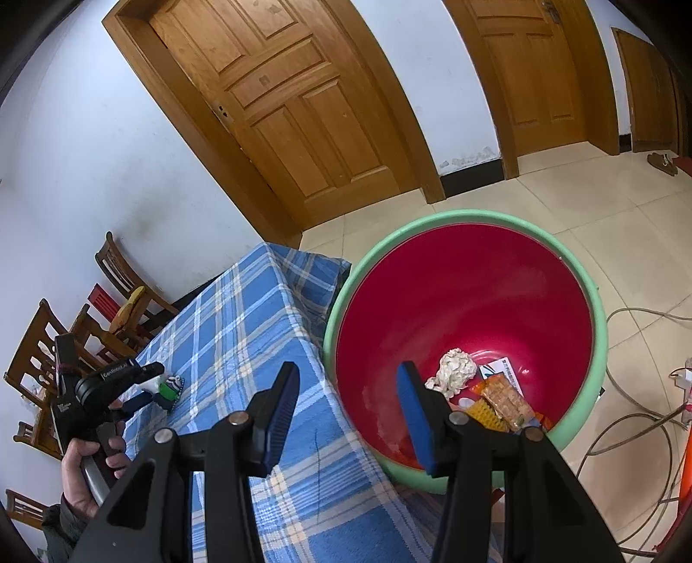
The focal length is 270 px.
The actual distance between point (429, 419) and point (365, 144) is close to 142.6 centimetres.
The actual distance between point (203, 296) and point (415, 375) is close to 39.9 centimetres.
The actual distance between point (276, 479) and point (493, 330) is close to 33.7 centimetres.
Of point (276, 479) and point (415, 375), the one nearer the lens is point (415, 375).
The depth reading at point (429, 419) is 7.8 centimetres.
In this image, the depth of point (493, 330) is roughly 34.3 centimetres.
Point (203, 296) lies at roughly 39.8 centimetres from the camera.
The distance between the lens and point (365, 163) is 129.6 centimetres.
